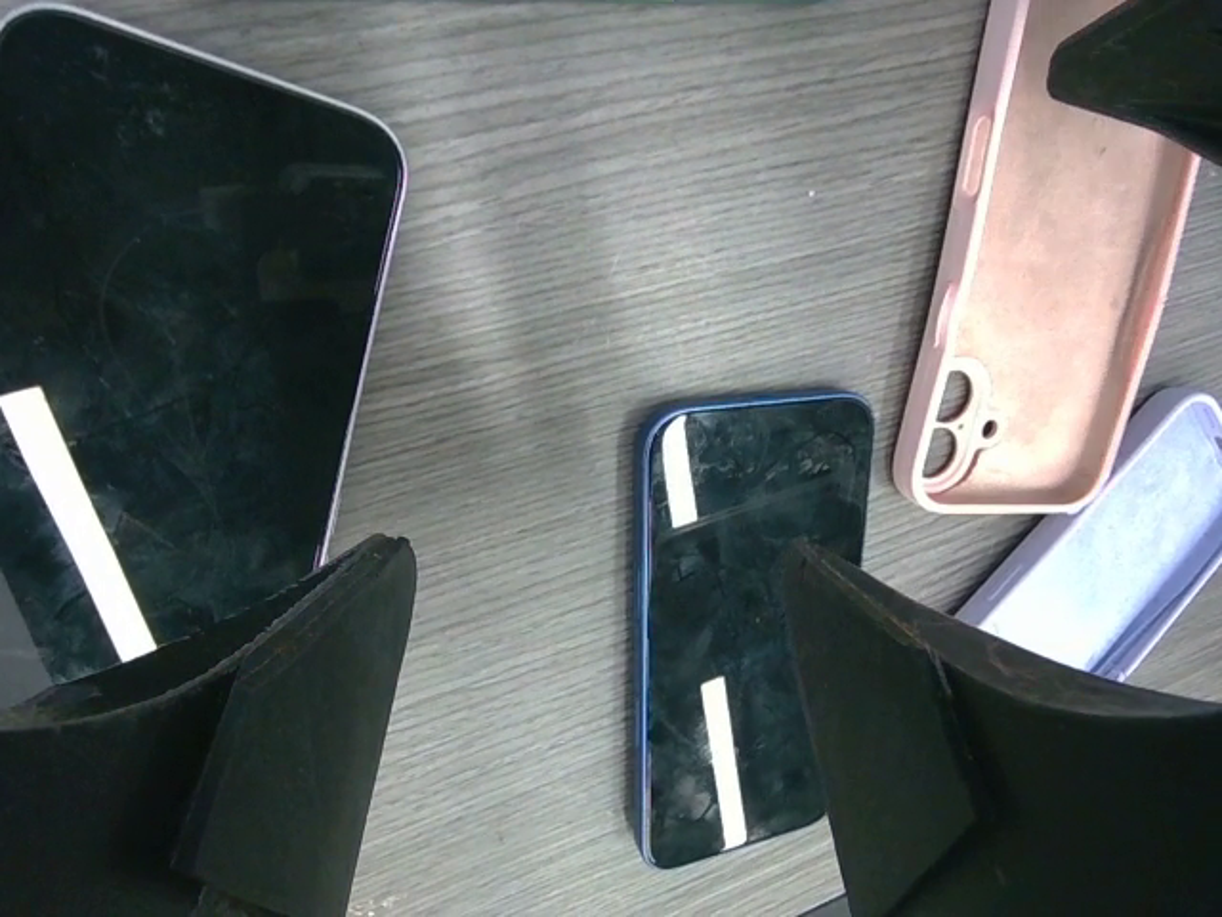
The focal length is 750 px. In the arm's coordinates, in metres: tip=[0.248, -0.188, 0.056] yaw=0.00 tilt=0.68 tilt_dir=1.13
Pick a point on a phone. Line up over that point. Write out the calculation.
Phone: at (745, 478)
Going straight down, the gripper lands at: (540, 489)
Error right in the picture: about 0.054 m
Error up in the picture: about 0.000 m
Picture right, in the arm's axes = (cos(yaw), sin(yaw)) = (cos(0.00), sin(0.00)) = (1.000, 0.000)
Picture up, in the arm's axes = (-sin(yaw), cos(yaw)) = (0.000, 1.000)
Move = error right * picture right + error up * picture up = 0.054 * (1.000, 0.000) + 0.000 * (0.000, 1.000) = (0.054, 0.000) m
New position = tip + move = (0.248, -0.188) + (0.054, 0.000) = (0.302, -0.188) m
Distance to move = sqrt(0.054^2 + 0.000^2) = 0.054 m
Lined up before the move (within 0.02 m)? 0.054 >= 0.02, so no
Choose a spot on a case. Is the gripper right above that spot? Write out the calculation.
Case: at (1072, 195)
Going straight down, the gripper lands at: (540, 489)
Error right in the picture: about 0.157 m
Error up in the picture: about 0.075 m
Picture right, in the arm's axes = (cos(yaw), sin(yaw)) = (cos(0.00), sin(0.00)) = (1.000, 0.000)
Picture up, in the arm's axes = (-sin(yaw), cos(yaw)) = (0.000, 1.000)
Move = error right * picture right + error up * picture up = 0.157 * (1.000, 0.000) + 0.075 * (0.000, 1.000) = (0.157, 0.075) m
New position = tip + move = (0.248, -0.188) + (0.157, 0.075) = (0.405, -0.113) m
Distance to move = sqrt(0.157^2 + 0.075^2) = 0.174 m
Lined up (within 0.02 m)? 0.174 >= 0.02, so no
